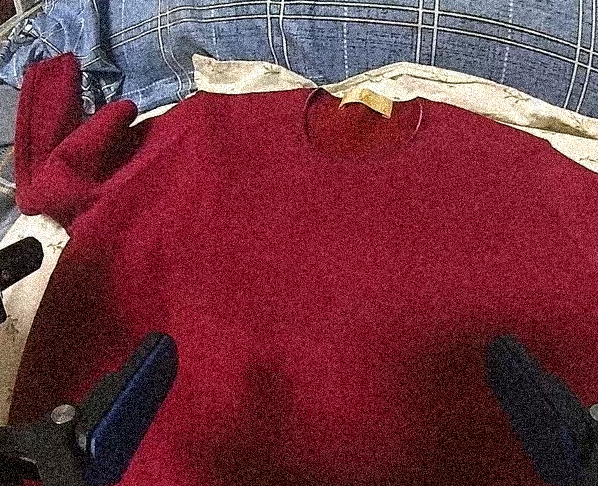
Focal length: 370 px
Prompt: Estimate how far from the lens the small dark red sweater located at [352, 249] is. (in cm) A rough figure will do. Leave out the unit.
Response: 20

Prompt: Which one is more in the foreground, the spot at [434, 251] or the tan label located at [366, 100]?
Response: spot at [434, 251]

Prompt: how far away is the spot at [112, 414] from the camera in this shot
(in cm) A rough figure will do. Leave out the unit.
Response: 7

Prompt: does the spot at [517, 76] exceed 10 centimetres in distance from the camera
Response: yes

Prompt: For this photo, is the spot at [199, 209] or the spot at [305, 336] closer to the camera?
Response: spot at [305, 336]

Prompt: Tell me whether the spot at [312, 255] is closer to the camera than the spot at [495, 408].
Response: no

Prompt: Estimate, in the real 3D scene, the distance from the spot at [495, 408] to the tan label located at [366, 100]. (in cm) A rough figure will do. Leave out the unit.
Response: 24

